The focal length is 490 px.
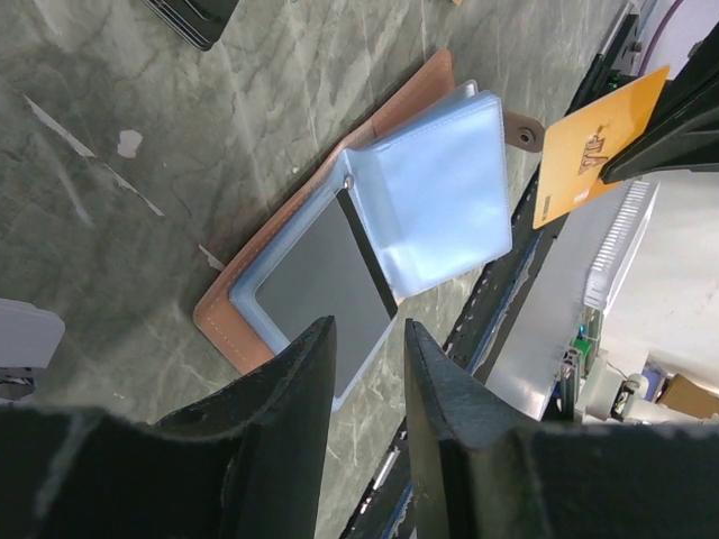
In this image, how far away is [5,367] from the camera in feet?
0.36

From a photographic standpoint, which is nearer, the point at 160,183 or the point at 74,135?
the point at 74,135

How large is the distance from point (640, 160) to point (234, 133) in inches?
7.20

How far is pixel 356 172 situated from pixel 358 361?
9.0 centimetres

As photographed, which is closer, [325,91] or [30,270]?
[30,270]

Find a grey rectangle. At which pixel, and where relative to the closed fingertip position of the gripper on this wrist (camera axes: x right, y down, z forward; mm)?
(325,275), offset (-16, -16, 36)

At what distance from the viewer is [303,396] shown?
0.301ft

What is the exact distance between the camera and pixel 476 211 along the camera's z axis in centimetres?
22.5

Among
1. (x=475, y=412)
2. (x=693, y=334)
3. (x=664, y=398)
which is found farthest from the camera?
(x=664, y=398)

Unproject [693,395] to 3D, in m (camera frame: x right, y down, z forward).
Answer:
(1.554, 0.587, 2.135)

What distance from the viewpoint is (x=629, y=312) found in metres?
1.94

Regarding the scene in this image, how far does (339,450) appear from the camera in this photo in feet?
0.88

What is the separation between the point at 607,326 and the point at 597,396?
1.32 meters

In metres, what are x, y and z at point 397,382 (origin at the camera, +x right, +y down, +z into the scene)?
(0.024, 0.070, 0.301)

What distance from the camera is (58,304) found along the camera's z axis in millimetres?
126

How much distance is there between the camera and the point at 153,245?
14.1 cm

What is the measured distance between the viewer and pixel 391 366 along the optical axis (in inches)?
11.34

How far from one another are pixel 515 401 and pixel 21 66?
1.915 ft
